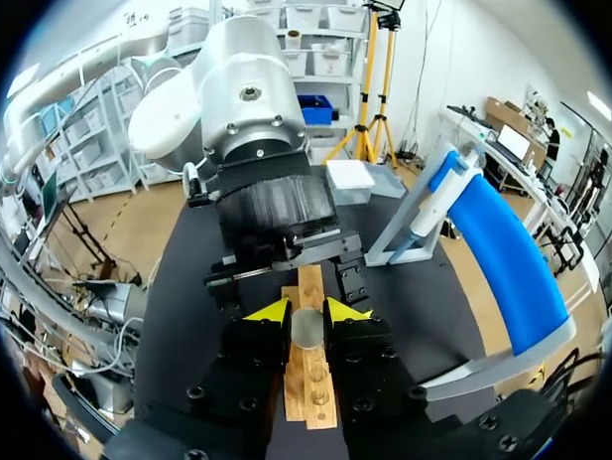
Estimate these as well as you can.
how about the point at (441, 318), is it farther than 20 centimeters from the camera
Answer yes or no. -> yes
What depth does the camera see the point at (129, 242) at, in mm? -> Estimated at 1410 millimeters.
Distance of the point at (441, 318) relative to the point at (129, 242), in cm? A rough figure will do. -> That's roughly 218 centimeters.
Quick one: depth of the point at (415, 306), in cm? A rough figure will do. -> The camera is 35 centimeters from the point at (415, 306).
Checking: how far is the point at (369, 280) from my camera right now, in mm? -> Looks like 393 millimeters.
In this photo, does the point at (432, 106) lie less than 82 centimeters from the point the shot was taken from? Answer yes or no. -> no
